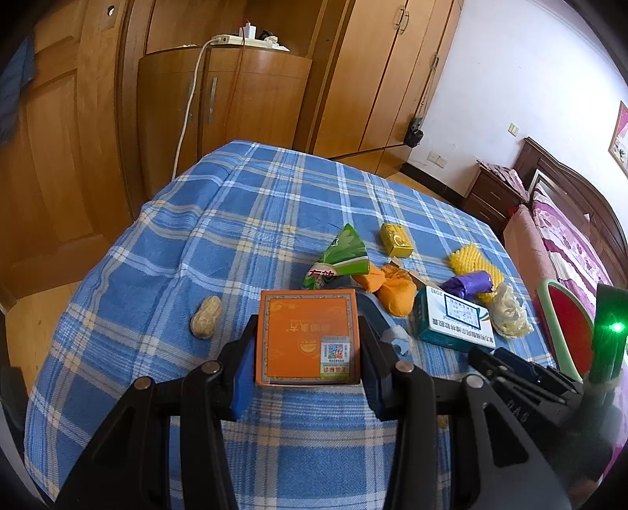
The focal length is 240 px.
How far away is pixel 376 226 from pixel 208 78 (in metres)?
0.644

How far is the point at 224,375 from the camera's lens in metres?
0.074

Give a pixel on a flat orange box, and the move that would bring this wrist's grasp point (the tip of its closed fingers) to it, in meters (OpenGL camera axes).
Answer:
(308, 337), offset (-0.001, 0.002, 0.033)

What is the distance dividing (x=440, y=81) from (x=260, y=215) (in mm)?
2259

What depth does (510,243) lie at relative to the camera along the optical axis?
3.887 feet

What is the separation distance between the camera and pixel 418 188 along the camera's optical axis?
1952 mm

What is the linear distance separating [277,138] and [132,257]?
73.3cm

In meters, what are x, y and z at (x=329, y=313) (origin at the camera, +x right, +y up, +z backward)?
(0.008, -0.023, -0.102)

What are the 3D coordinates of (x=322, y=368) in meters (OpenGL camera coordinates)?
(0.005, -0.044, -0.091)

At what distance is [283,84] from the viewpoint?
2.023 ft

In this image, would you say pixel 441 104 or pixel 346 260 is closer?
pixel 346 260

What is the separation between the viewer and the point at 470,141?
62.16 inches

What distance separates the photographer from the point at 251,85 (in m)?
0.561

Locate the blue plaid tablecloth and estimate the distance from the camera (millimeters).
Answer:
[243, 220], 237 millimeters

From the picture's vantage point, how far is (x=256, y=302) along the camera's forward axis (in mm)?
175

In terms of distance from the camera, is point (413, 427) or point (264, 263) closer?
point (413, 427)

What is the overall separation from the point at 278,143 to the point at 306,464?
866mm

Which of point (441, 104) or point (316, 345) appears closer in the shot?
point (316, 345)

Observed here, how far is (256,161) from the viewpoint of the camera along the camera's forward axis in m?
0.341
